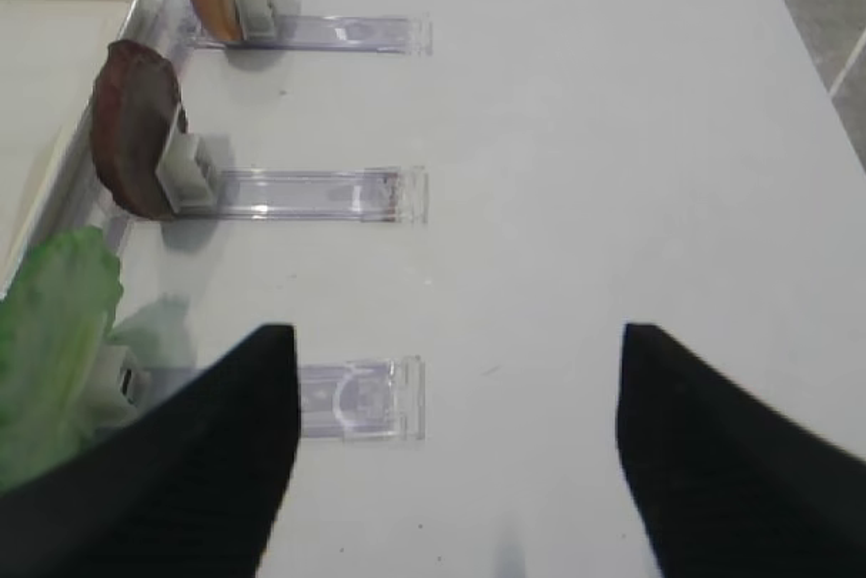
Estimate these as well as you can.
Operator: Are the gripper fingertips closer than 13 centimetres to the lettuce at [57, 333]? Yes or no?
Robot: No.
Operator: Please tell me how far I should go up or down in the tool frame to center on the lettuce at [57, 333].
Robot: Down: 7.0 centimetres.
